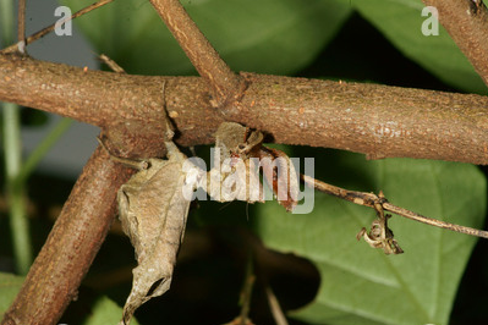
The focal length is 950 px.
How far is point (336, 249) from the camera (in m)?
0.15
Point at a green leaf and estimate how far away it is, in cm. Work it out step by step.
Pixel: (368, 268)
Opposite edges: (268, 246), (483, 216)
Span in pixels = √((483 − 268)² + (246 − 216)²) = 217 px
Physical span ≈ 3.4 cm
Depth = focal length × physical span / span in pixels = 950 × 3.4 / 217 = 14.9 cm
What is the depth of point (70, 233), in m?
0.12
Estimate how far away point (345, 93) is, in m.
0.12
